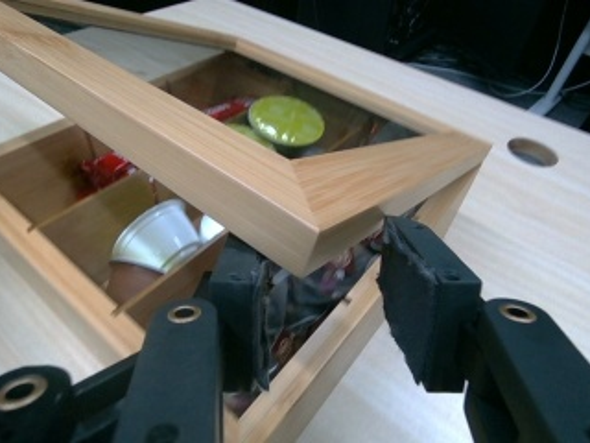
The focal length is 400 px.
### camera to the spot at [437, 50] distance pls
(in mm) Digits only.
2135

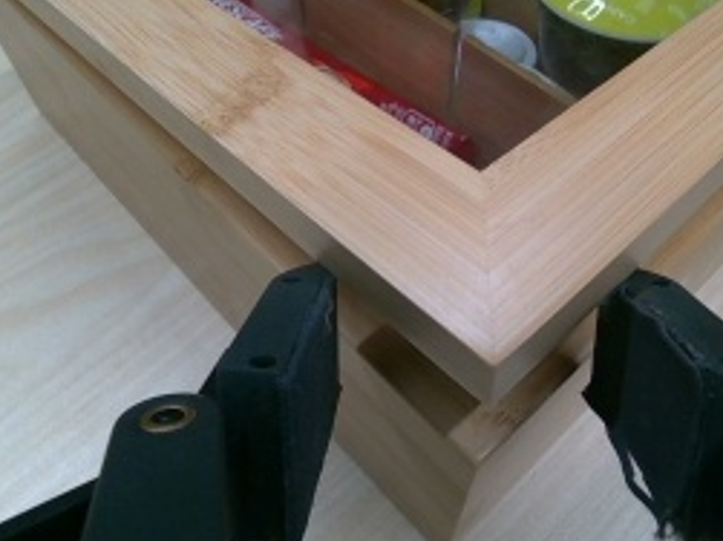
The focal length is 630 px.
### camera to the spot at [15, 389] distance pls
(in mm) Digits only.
192

